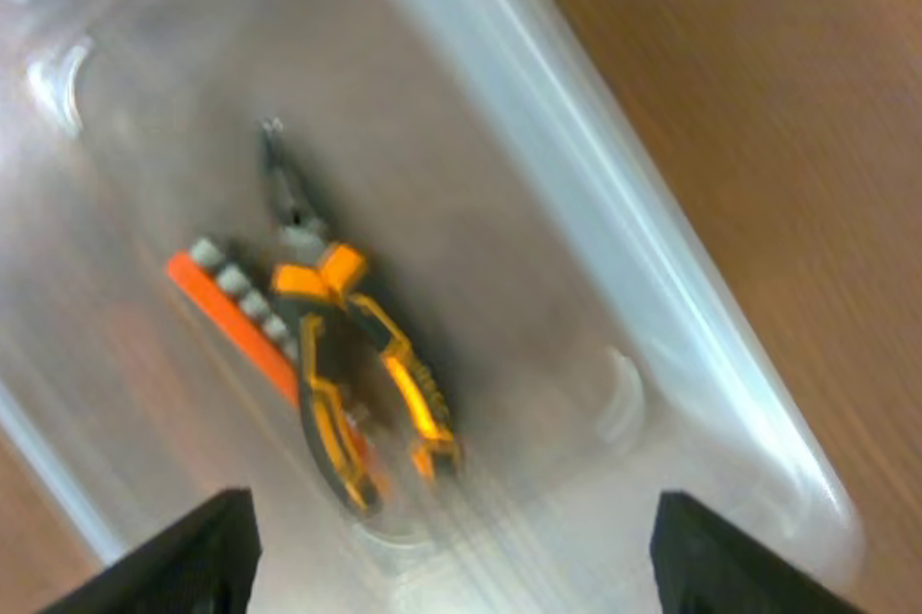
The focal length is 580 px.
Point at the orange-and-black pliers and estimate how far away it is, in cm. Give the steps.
Position in the image: (281, 320)
Edges: (257, 363), (372, 287)
Size in pixels = sqrt((372 - 257)^2 + (363 - 287)^2) = 138 px
Real size ≈ 6.0 cm
Depth = focal length * real size / size in pixels = 580 * 6.0 / 138 = 25.2 cm
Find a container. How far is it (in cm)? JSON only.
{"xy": [430, 87], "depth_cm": 24.8}
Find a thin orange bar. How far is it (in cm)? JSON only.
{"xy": [187, 274], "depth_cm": 24.6}
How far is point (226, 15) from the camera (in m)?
0.25
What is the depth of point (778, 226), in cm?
24.1
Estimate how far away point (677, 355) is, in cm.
24.9
